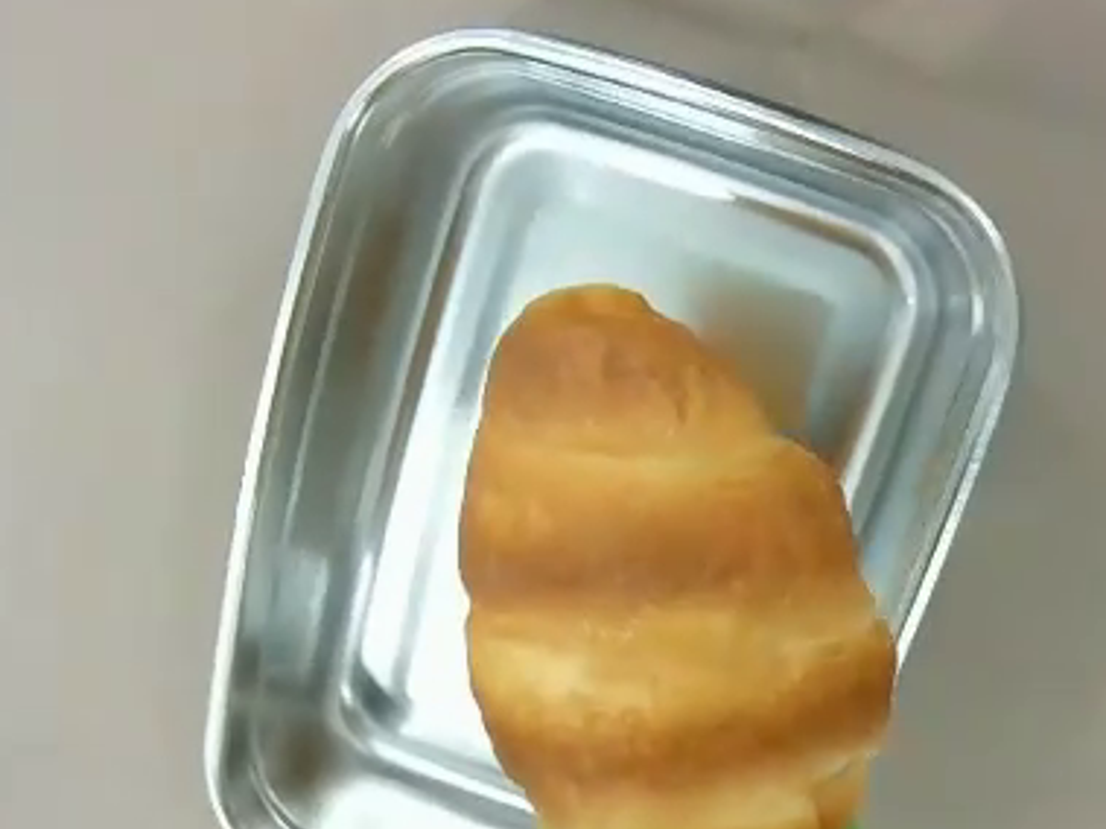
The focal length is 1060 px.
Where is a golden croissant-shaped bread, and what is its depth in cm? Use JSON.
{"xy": [669, 655], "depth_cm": 10.3}
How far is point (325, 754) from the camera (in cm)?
24.4
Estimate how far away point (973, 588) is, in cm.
24.4
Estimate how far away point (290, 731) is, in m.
0.236
